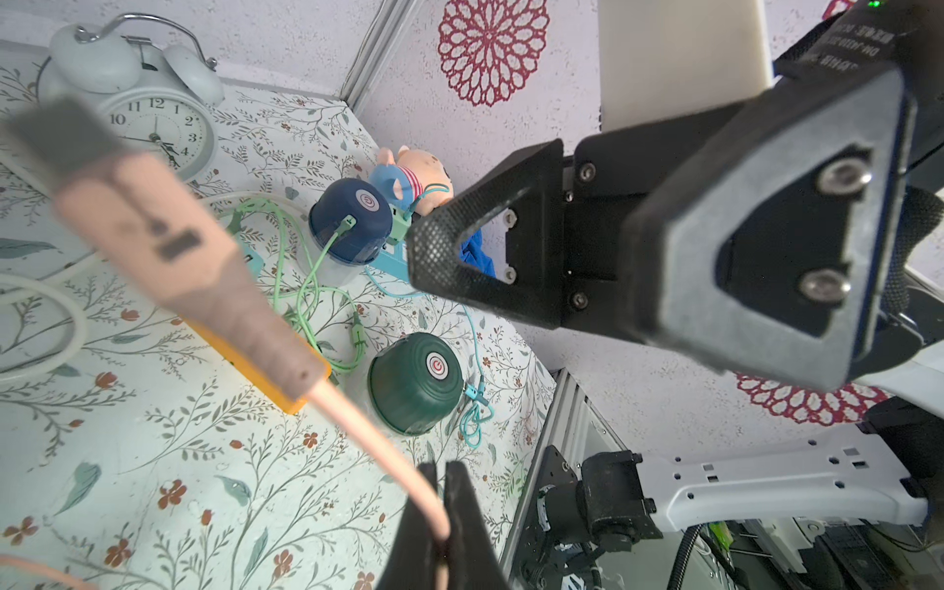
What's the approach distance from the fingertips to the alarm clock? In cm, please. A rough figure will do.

Roughly 23 centimetres.

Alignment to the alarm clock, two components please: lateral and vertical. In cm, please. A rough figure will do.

Translate 23 centimetres to the left and 10 centimetres up.

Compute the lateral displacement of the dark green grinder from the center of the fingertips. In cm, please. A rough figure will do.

From here, 3 centimetres to the left.

